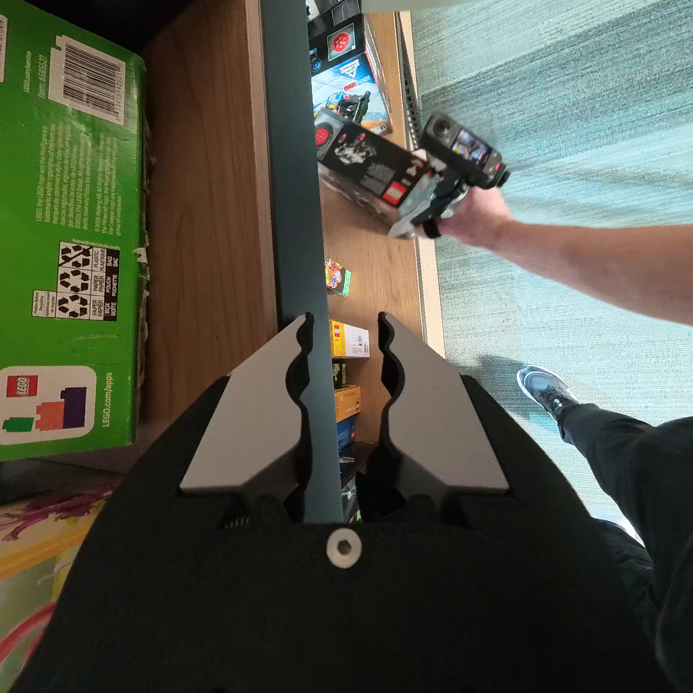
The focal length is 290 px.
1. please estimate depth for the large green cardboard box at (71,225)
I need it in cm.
13cm
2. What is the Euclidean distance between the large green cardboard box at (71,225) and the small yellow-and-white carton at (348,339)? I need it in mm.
433mm
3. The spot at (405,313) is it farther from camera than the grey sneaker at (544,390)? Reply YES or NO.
NO
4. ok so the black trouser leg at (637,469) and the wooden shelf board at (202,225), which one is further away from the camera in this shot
the black trouser leg
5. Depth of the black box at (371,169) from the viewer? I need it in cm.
51cm
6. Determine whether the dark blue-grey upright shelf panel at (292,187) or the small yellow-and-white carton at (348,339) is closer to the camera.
the dark blue-grey upright shelf panel
